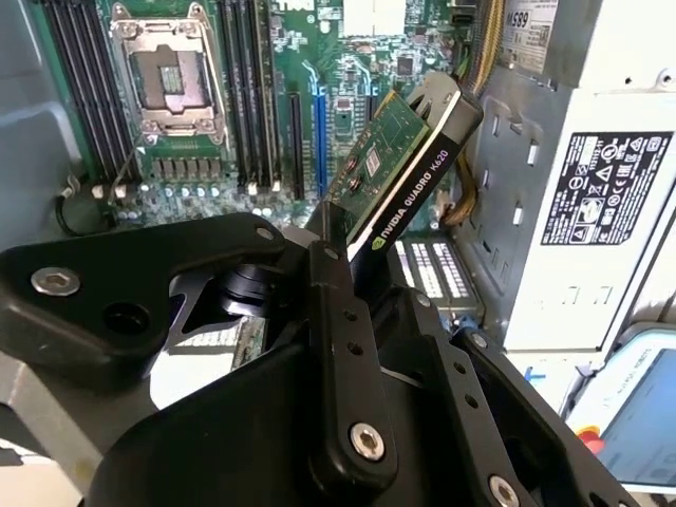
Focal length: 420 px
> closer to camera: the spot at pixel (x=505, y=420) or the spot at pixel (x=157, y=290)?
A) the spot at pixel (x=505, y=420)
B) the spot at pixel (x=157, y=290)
B
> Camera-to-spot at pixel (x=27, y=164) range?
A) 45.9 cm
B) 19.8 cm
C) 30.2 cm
C
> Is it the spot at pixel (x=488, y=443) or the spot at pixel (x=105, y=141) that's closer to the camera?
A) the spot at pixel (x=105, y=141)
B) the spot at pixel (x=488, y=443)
B
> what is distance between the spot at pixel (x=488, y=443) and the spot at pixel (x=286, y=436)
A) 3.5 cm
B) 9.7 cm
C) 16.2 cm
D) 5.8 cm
A
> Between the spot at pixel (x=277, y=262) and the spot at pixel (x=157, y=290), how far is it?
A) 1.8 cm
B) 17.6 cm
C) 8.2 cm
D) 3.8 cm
D
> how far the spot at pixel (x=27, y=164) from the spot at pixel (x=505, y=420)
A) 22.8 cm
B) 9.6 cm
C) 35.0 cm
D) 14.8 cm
C
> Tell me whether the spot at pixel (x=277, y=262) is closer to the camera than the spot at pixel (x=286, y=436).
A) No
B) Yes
A
